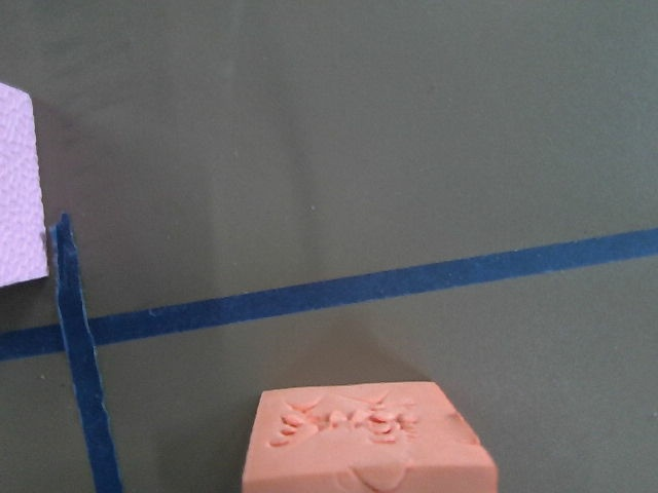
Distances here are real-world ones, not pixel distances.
Pixel (586, 328) and pixel (322, 370) are 10.0 cm apart.
Measured from the camera, pixel (563, 469) is 18.1 cm away.
The distance from the camera to pixel (239, 406) is 17.1 cm.
The Euclidean distance from pixel (502, 169) to pixel (482, 177) measures 0.8 cm.
Pixel (322, 370) lies at roughly 17.3 cm from the camera.
Pixel (482, 177) is at a depth of 17.1 cm.
Pixel (586, 328) sits 17.8 cm from the camera.
The depth at pixel (47, 215) is 16.2 cm.
